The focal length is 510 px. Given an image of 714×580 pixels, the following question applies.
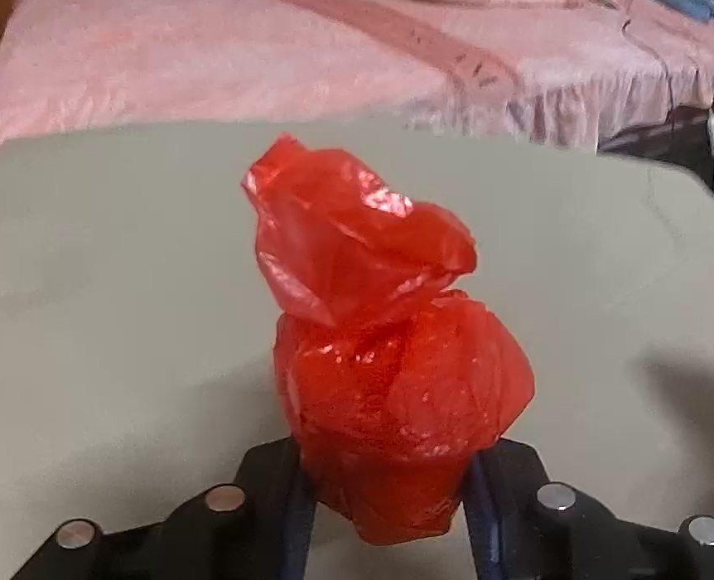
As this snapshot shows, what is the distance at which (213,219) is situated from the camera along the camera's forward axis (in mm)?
255

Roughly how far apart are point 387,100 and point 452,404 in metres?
0.55

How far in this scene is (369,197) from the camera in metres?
0.08

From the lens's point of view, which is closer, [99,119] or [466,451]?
[466,451]

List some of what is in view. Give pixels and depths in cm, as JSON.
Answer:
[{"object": "knotted red plastic bag", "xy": [388, 369], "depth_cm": 8.3}, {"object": "pink bed", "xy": [265, 37], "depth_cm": 67.0}, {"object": "grey-covered table", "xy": [56, 329], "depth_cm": 19.6}]

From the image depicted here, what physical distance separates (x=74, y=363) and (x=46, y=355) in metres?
0.01

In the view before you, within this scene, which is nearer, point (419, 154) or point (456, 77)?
point (419, 154)

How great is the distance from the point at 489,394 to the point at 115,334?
166 mm

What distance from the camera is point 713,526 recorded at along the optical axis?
0.191 feet

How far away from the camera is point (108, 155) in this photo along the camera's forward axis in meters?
0.30

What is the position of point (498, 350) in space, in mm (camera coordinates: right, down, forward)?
(27, 12, 95)

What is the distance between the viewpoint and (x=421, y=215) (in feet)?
0.28

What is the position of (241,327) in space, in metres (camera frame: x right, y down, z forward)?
(-0.048, 0.016, 0.205)

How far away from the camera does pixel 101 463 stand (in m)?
0.16

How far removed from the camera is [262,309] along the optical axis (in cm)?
21.3

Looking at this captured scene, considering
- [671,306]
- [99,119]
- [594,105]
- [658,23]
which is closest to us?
[671,306]

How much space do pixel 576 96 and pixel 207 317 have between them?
764 mm

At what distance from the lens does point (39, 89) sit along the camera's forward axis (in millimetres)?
519
